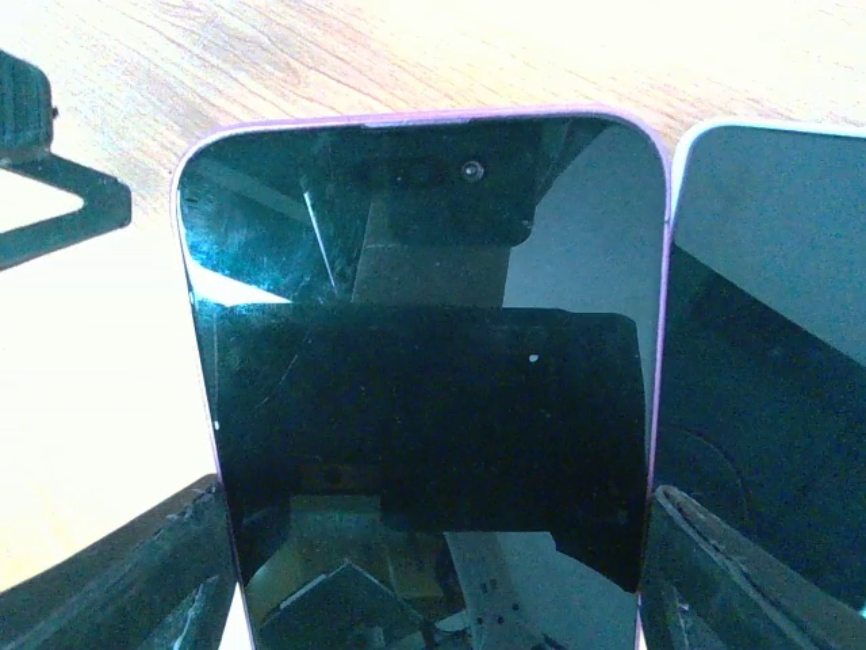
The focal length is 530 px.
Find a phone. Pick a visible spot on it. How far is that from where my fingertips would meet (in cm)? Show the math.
Where the fingertips would meet: at (440, 503), depth ≈ 9.6 cm
Phone: at (425, 291), depth ≈ 8.1 cm
Ahead = object depth - fingertip depth = 8.1 - 9.6 = -1.5 cm
Right of the fingertips ≈ -0.3 cm
Down from the fingertips ≈ -3.7 cm
Straight-line distance = √(ahead² + right² + down²) = √((-1.5)² + (-0.3)² + (-3.7)²) = 4.0 cm
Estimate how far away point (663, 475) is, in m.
0.16
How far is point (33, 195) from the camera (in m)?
0.29
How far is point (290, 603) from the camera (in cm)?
8.9
